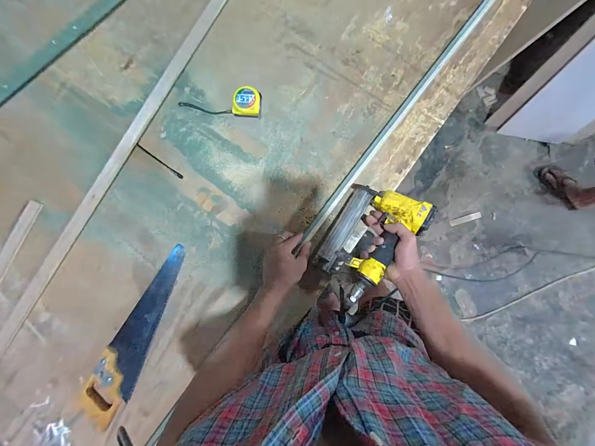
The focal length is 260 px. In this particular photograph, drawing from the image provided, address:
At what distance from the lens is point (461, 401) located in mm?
270

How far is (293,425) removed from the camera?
20.8 cm

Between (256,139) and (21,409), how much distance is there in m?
0.84

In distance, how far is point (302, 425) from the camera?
0.21 metres

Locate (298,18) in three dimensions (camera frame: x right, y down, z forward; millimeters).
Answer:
(3, -520, 668)

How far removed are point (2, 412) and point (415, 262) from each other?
984mm

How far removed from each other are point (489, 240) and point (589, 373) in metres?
0.76

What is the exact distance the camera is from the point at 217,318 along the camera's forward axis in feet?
1.99

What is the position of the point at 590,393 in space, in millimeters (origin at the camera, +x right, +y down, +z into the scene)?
(1394, 812, 1247)

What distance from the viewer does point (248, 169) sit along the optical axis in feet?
2.07

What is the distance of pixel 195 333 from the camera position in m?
0.60

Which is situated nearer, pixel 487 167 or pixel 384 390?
pixel 384 390

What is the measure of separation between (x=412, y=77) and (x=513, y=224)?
46.92 inches

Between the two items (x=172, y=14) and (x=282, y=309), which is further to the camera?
(x=172, y=14)

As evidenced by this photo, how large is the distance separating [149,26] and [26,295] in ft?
2.40

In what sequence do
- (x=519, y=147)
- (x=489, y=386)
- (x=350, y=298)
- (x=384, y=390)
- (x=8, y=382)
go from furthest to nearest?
1. (x=519, y=147)
2. (x=8, y=382)
3. (x=350, y=298)
4. (x=489, y=386)
5. (x=384, y=390)

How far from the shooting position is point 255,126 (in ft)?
2.09

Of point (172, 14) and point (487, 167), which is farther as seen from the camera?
point (487, 167)

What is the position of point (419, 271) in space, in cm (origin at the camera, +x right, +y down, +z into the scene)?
(22.2, 8.8, 47.6)

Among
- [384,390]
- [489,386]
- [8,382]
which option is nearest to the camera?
[384,390]

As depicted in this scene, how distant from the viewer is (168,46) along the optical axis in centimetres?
68.6

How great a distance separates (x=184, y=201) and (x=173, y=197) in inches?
1.28

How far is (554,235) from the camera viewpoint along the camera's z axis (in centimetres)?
135.1
